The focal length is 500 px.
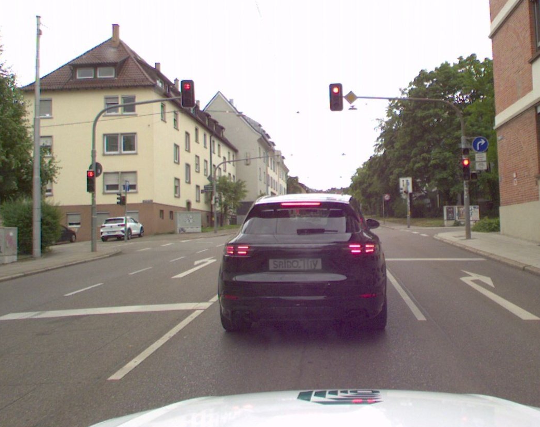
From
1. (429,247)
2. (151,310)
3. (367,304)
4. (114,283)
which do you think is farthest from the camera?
(429,247)

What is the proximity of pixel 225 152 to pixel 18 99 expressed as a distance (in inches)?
1638

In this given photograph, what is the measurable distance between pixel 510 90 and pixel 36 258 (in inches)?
691

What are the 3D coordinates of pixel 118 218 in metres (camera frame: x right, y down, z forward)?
(-9.71, 0.30, 34.71)

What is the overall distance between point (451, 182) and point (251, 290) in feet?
122

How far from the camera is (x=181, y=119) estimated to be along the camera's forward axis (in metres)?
46.0

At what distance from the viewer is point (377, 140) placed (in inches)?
2362

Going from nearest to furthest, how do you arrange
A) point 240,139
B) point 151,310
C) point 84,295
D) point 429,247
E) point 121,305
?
point 151,310
point 121,305
point 84,295
point 429,247
point 240,139

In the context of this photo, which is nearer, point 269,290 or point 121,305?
point 269,290

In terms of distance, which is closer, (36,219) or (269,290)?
(269,290)

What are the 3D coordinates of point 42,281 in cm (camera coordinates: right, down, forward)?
(-535, 159, 1295)

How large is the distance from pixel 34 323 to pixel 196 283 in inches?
130

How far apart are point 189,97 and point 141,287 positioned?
36.1ft

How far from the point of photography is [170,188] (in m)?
42.7

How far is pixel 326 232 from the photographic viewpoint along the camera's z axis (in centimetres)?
537

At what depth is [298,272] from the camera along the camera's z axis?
5.38 meters

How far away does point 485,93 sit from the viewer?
77.8 ft

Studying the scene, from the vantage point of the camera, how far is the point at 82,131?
3975 centimetres

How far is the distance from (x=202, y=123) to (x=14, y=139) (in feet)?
101

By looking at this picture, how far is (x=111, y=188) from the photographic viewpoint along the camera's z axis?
39.5m

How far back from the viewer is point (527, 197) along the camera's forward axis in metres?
16.0

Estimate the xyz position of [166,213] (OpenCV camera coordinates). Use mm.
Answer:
(-7917, -61, 41654)

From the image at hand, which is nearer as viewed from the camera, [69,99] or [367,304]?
[367,304]
